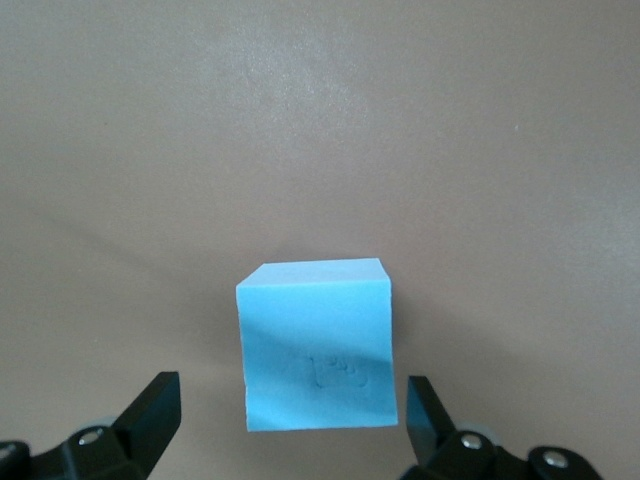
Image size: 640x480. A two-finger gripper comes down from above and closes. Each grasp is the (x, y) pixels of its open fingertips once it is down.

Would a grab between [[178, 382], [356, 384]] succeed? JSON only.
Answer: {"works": false, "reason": "finger_hits_object"}

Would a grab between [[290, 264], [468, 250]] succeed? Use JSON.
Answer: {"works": false, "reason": "finger_hits_object"}

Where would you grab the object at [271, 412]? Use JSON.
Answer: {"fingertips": [[234, 336], [408, 328]]}

